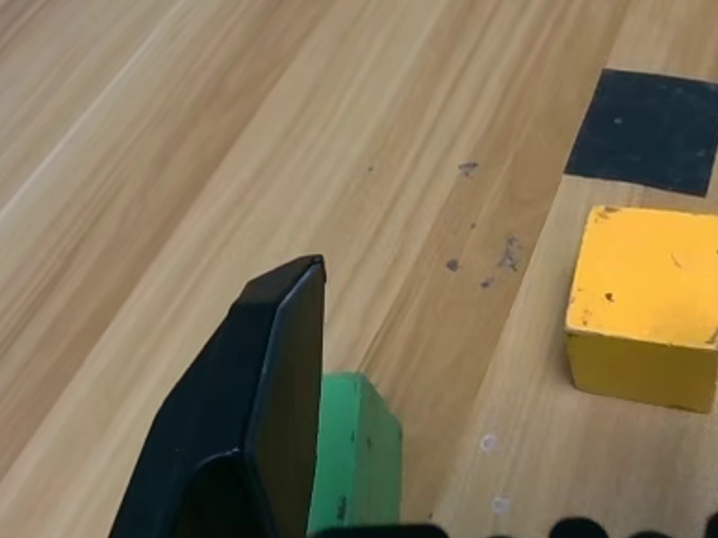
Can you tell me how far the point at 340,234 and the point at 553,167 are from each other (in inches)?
3.10

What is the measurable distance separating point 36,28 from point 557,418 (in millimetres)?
336

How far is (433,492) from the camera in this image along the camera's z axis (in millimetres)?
201

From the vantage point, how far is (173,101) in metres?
0.329

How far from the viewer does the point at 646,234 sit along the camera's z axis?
189 millimetres

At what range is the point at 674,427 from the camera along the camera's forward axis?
19.1 cm

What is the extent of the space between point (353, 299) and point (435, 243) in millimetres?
33

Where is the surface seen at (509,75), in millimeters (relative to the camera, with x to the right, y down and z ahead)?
(59, -77, 282)

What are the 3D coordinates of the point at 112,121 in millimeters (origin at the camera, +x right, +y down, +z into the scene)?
(-107, -65, 332)

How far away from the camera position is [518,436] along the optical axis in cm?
20.3

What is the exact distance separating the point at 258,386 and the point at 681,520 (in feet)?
0.458

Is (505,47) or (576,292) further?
(505,47)

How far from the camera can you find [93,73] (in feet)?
1.168

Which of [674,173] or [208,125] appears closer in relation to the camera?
[674,173]

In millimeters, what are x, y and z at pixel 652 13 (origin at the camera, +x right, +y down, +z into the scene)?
(117, -103, 279)

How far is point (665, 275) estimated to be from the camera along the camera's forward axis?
0.594 feet

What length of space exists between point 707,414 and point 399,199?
12.5cm

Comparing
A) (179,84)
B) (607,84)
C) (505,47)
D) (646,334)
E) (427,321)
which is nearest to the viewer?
(646,334)

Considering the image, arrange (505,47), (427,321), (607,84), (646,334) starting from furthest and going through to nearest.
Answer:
(505,47), (607,84), (427,321), (646,334)

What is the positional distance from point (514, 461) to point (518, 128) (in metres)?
0.125

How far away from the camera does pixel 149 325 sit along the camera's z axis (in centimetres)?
26.2

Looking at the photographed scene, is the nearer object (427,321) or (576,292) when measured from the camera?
(576,292)

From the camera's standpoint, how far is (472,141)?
26.9cm
